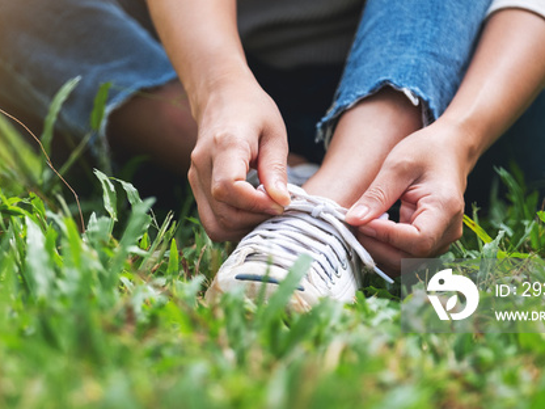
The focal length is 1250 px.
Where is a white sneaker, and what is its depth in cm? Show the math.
Pixel: (292, 243)
Edges: (216, 273), (362, 245)
Size in pixels = sqrt((362 - 216)^2 + (273 - 245)^2) = 149 px
Physical size: about 11.0 cm
Depth = focal length * physical size / size in pixels = 1250 * 11.0 / 149 = 92.3 cm
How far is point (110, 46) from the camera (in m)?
1.138
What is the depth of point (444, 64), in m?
1.023
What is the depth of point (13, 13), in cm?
115.8
